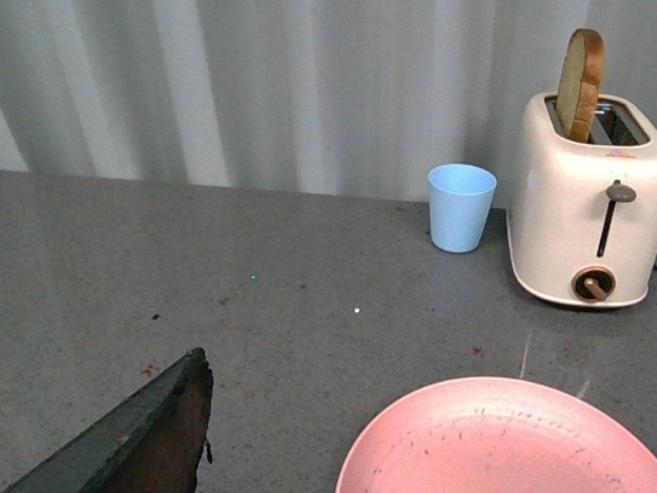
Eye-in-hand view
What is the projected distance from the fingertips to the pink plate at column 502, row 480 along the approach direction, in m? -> 0.191
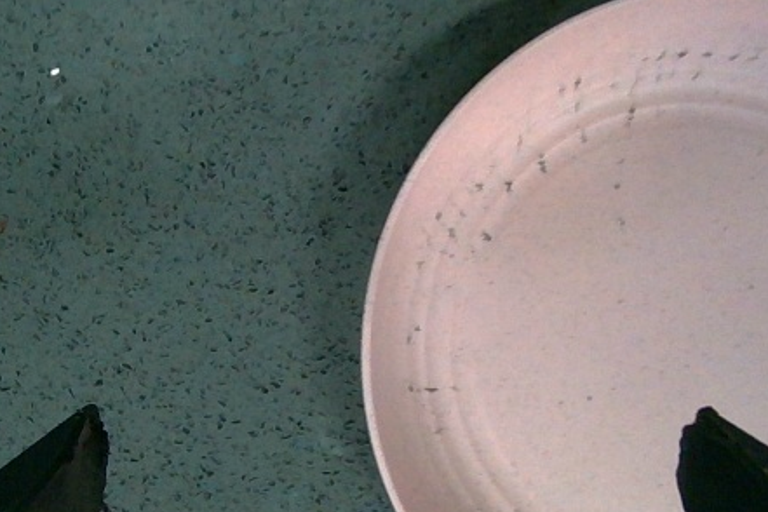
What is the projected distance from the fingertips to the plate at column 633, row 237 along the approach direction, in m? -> 0.133
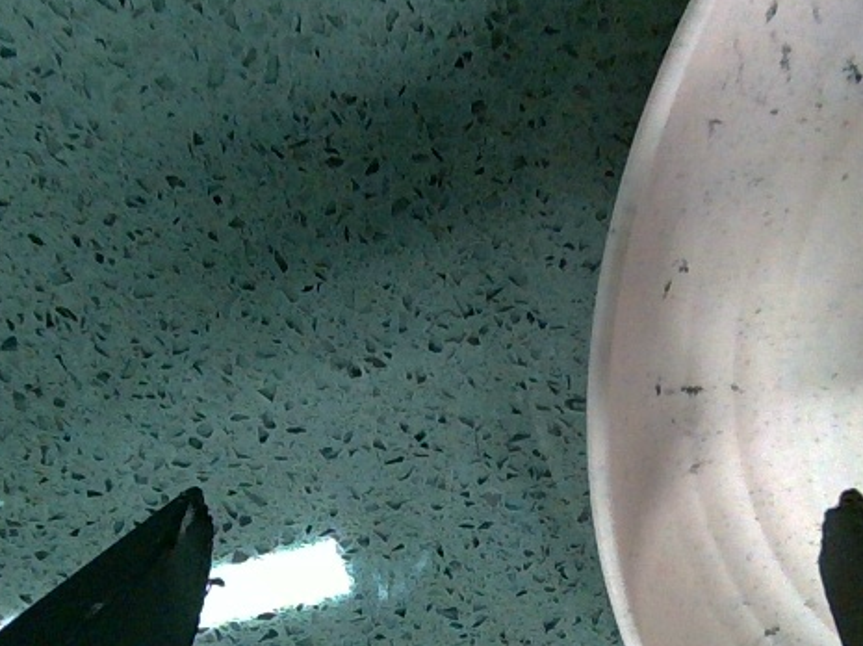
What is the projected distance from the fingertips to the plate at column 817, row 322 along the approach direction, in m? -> 0.032
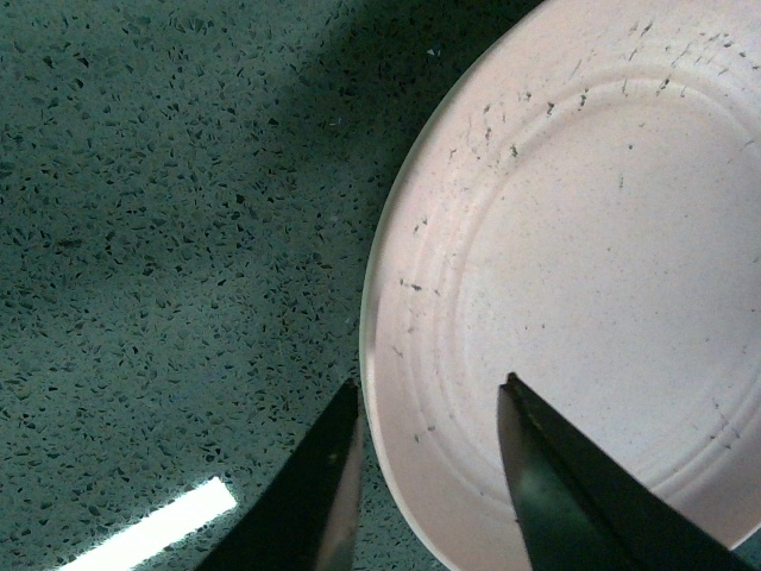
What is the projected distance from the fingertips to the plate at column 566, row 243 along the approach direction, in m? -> 0.075
